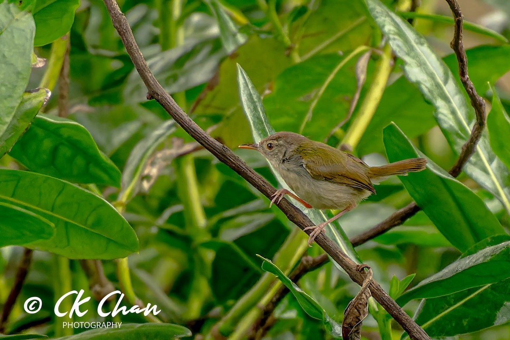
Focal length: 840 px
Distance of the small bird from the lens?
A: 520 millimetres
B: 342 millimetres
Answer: A
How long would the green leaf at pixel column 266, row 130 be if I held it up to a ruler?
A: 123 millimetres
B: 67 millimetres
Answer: A
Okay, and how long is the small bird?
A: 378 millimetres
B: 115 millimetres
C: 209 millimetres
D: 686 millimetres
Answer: B
